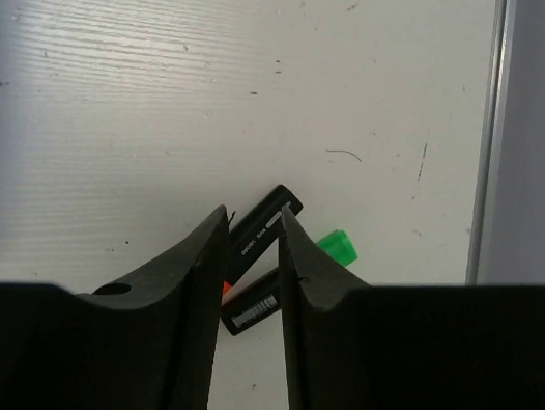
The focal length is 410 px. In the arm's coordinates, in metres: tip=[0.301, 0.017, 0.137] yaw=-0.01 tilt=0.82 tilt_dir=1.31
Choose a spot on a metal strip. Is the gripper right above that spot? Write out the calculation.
Metal strip: at (492, 103)
Going straight down, the gripper lands at: (211, 177)
Error right in the picture ≈ 0.229 m
Error up in the picture ≈ 0.055 m
Picture right, in the arm's axes = (cos(yaw), sin(yaw)) = (cos(-0.01), sin(-0.01)) = (1.000, -0.010)
Picture up, in the arm's axes = (-sin(yaw), cos(yaw)) = (0.010, 1.000)
Move = error right × picture right + error up × picture up = 0.229 × (1.000, -0.010) + 0.055 × (0.010, 1.000) = (0.230, 0.053) m
New position = tip + move = (0.301, 0.017) + (0.230, 0.053) = (0.531, 0.070) m
Distance to move = √(0.230² + 0.053²) = 0.236 m
Lined up (within 0.02 m)? 0.236 ≥ 0.02, so no
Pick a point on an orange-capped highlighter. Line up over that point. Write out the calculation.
Orange-capped highlighter: at (261, 216)
Going straight down, the gripper lands at: (211, 177)
Error right in the picture ≈ 0.031 m
Error up in the picture ≈ -0.026 m
Picture right, in the arm's axes = (cos(yaw), sin(yaw)) = (cos(-0.01), sin(-0.01)) = (1.000, -0.010)
Picture up, in the arm's axes = (-sin(yaw), cos(yaw)) = (0.010, 1.000)
Move = error right × picture right + error up × picture up = 0.031 × (1.000, -0.010) + (-0.026) × (0.010, 1.000) = (0.031, -0.026) m
New position = tip + move = (0.301, 0.017) + (0.031, -0.026) = (0.332, -0.009) m
Distance to move = √(0.031² + (-0.026)²) = 0.040 m
Lined up before the move (within 0.02 m)? 0.040 ≥ 0.02, so no
